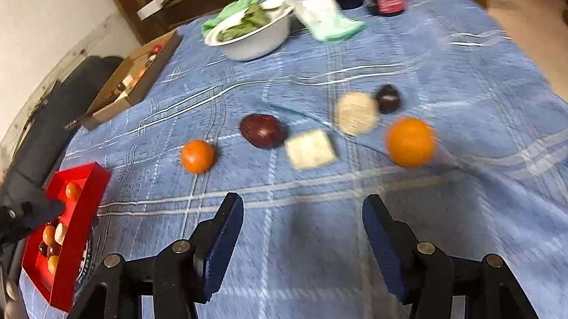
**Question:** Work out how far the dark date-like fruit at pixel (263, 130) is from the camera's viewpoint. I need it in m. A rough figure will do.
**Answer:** 0.22

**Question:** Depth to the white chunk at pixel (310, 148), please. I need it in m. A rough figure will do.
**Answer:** 0.19

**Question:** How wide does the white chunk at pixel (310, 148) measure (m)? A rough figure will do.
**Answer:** 0.03

